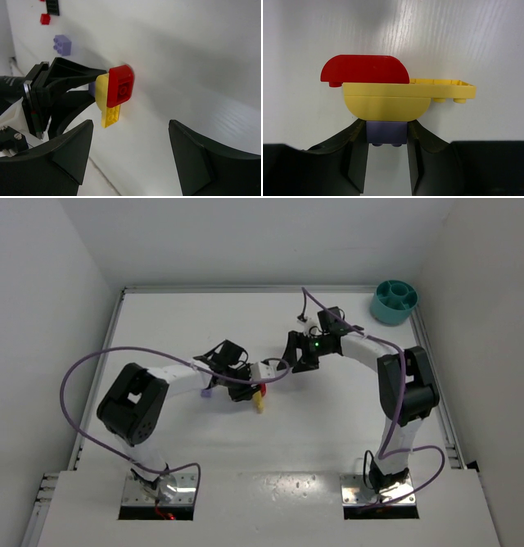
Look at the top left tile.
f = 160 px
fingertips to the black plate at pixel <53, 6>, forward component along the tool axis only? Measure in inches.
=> 11 inches
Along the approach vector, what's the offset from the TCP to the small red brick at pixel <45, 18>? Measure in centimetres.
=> 28 centimetres
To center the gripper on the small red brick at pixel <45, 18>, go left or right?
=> Left
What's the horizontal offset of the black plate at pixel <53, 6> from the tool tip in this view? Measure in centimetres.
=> Left 16 centimetres
